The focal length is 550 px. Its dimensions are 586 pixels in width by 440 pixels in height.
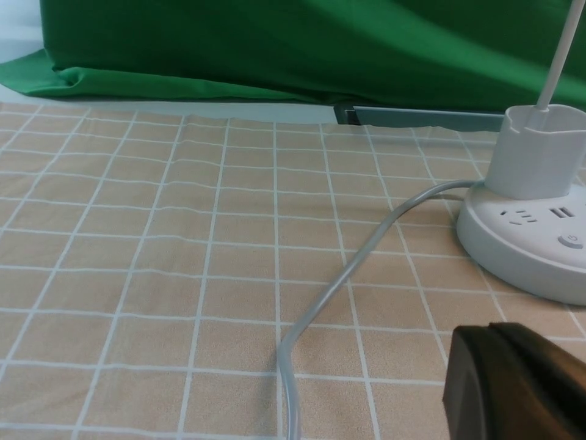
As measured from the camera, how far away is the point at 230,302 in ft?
1.19

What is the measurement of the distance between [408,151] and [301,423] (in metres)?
0.38

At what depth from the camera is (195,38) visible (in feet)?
2.09

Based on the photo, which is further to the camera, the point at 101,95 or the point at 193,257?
the point at 101,95

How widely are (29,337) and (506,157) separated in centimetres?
36.1

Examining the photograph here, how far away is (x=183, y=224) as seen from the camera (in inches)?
17.22

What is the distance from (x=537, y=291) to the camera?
393mm

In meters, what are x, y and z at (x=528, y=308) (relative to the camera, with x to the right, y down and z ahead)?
(0.162, 0.061, 0.384)

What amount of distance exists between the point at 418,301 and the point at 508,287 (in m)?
0.07

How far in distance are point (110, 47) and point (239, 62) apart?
0.15 metres

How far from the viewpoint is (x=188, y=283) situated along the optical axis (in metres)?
0.38

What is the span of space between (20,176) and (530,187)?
0.42m

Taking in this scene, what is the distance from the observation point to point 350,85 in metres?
0.67

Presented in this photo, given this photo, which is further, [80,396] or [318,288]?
[318,288]

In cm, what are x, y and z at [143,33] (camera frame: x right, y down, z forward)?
(-17.1, -21.3, 63.3)

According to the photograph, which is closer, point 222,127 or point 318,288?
point 318,288

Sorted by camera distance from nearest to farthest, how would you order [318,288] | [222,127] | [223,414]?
[223,414]
[318,288]
[222,127]

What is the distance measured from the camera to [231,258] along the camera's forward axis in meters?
0.41

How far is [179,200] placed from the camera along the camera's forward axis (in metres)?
0.47

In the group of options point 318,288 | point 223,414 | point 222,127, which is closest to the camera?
point 223,414

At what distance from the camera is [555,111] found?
0.44 meters

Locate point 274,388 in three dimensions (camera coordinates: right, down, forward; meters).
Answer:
(-0.010, 0.094, 0.304)

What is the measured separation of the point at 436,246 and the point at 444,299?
6.6 centimetres
